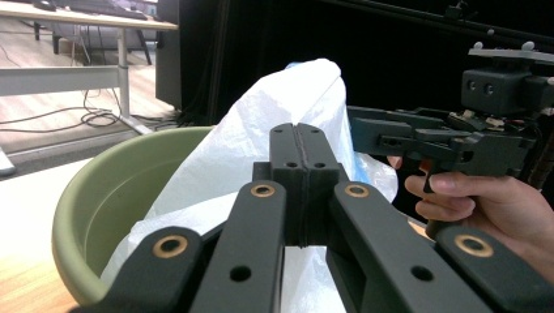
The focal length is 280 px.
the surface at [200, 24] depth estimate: 1.597 meters
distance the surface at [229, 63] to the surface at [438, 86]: 1.082 meters
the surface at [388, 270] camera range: 0.051 meters
